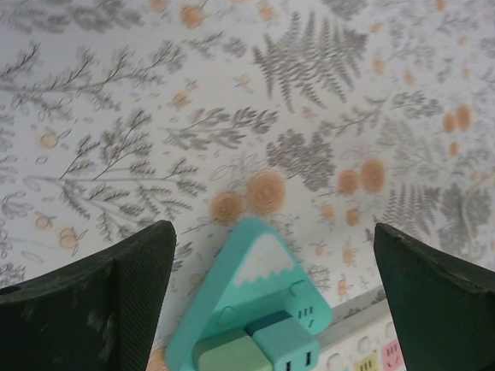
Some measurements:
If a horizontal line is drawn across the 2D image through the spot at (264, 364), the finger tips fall above it.
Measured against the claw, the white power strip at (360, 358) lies right.
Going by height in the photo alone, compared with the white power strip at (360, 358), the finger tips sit higher.
